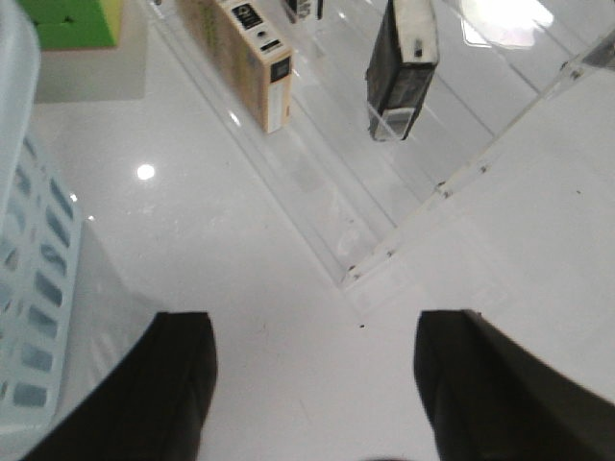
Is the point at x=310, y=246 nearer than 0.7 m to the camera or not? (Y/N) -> Y
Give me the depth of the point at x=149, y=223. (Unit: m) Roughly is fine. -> About 0.37 m
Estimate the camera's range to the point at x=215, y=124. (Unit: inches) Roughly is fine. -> About 16 in
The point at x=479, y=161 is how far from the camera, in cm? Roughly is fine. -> About 29 cm
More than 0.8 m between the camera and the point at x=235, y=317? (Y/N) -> N
